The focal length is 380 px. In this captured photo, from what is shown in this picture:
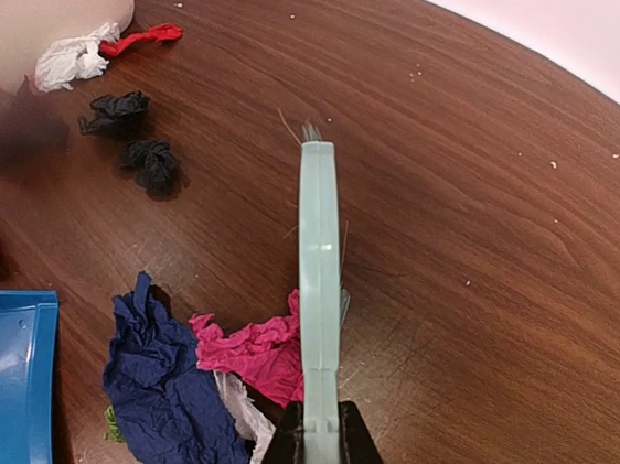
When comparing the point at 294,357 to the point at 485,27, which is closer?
the point at 294,357

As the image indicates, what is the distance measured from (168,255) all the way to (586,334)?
0.269 meters

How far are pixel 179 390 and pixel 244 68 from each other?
0.252 meters

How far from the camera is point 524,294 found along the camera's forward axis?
20.3 centimetres

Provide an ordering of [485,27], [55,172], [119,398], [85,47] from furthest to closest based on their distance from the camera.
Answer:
1. [485,27]
2. [85,47]
3. [55,172]
4. [119,398]

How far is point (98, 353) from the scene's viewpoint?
18.5 cm

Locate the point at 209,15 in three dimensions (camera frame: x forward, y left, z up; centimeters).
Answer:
(34.1, 10.8, 22.8)

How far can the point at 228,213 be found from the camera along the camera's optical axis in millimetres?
229

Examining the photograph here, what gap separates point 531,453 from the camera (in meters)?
0.158

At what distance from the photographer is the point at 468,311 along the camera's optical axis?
19.9 centimetres

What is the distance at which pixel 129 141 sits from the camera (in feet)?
0.844

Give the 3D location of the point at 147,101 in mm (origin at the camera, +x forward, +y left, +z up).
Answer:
(238, 116, 92)

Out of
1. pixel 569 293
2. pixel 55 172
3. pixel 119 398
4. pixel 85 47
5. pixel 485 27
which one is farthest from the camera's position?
pixel 485 27

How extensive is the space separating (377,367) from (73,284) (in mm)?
190

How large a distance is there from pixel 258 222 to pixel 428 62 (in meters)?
0.217

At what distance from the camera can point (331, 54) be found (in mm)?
304

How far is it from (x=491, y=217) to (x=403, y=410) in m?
0.135

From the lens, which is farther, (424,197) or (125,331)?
(424,197)

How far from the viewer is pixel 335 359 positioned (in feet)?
0.293

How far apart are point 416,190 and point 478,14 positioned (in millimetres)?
278

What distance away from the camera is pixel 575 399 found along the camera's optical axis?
0.558 ft

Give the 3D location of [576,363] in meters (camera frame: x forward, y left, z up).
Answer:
(0.181, -0.164, -0.082)

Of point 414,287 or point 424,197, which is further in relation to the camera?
point 424,197
